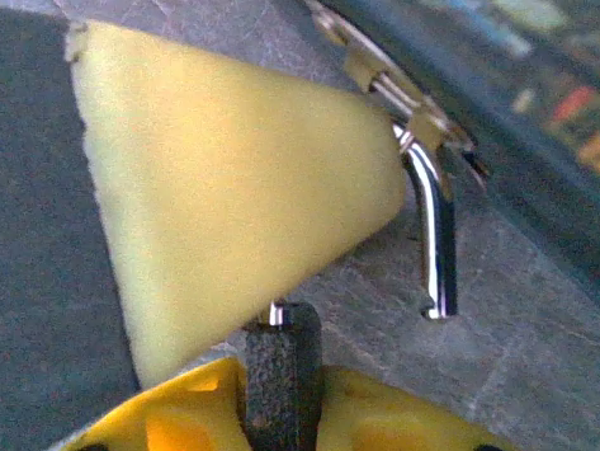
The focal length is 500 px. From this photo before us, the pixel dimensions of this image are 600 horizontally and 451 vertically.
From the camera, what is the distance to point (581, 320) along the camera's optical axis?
0.09 metres

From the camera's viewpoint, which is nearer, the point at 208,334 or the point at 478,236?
the point at 208,334

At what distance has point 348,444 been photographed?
67 mm

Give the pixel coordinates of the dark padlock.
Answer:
(282,393)

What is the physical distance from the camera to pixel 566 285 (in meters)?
0.10

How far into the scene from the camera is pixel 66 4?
0.16 m

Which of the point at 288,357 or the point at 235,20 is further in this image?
the point at 235,20

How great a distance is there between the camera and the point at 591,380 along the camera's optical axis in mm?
92

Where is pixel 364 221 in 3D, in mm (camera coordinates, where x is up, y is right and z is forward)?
(1, 8, 63)

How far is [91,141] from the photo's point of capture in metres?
0.05

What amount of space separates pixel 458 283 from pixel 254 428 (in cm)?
5.4

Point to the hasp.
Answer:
(367, 59)

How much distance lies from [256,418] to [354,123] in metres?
0.04

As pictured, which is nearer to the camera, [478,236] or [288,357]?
[288,357]

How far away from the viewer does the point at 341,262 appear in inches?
4.46

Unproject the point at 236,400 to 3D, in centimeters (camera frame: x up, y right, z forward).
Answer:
(-2.8, -1.0, 7.9)

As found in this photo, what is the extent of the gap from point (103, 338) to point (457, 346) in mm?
76

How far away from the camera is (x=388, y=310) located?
0.11 meters
